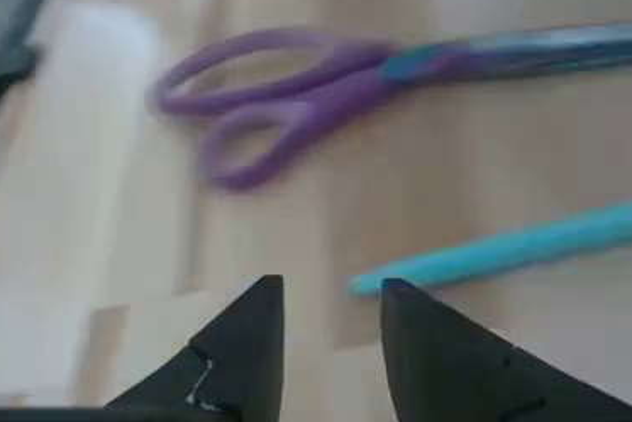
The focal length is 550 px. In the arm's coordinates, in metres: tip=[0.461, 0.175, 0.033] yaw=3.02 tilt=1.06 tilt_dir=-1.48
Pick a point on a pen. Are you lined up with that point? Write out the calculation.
Pen: pixel (602, 217)
Spot straight below the gripper: (385, 375)
Offset right in the image ≈ 0.061 m
Offset up in the image ≈ 0.030 m
Image right, in the arm's axes = (cos(yaw), sin(yaw)) = (cos(3.02), sin(3.02)) = (-0.993, 0.121)
Image up, in the arm's axes = (-sin(yaw), cos(yaw)) = (-0.121, -0.993)
Move = offset right × image right + offset up × image up = 0.061 × (-0.993, 0.121) + 0.030 × (-0.121, -0.993) = (-0.064, -0.022) m
Goal = tip + move = (0.461, 0.175) + (-0.064, -0.022) = (0.397, 0.153) m
Length of the move = √((-0.064)² + (-0.022)²) = 0.068 m
Lined up (within 0.02 m)? 0.068 ≥ 0.02, so no
